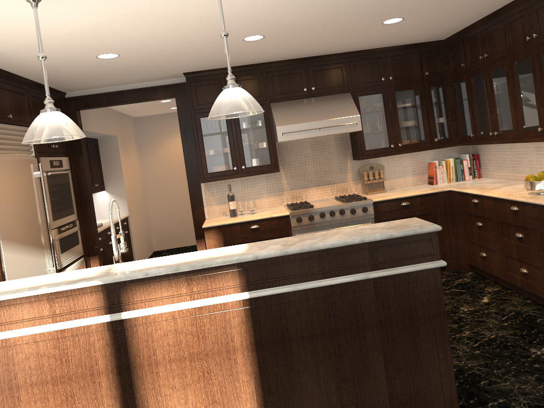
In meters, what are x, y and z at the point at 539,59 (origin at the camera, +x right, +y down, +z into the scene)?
(2.22, -1.19, 3.82)

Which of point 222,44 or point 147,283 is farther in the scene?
point 222,44

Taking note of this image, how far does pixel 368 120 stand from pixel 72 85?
331cm

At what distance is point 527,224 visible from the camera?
12.9 ft

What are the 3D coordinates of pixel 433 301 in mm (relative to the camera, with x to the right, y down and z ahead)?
(829, 496, 2480)

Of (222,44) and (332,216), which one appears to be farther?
(332,216)

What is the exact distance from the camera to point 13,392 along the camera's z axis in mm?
2375

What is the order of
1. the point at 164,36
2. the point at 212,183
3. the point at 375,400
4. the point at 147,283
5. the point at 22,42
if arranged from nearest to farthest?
the point at 147,283
the point at 375,400
the point at 22,42
the point at 164,36
the point at 212,183

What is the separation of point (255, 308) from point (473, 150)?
4.40 metres

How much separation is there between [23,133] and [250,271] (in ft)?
9.92

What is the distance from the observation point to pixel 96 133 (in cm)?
643

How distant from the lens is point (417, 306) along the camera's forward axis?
2.49 m

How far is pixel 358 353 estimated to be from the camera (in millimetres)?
2487

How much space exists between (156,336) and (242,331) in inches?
16.6

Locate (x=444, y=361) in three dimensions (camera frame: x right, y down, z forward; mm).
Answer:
(887, 805, 2517)

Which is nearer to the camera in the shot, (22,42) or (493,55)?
(22,42)

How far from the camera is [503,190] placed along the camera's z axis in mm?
4505

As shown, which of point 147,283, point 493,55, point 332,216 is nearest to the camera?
point 147,283

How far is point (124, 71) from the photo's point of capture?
4.69 m

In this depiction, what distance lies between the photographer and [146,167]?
902cm

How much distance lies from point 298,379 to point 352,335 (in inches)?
13.9

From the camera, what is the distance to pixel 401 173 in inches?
228

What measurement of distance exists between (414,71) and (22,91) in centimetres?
414
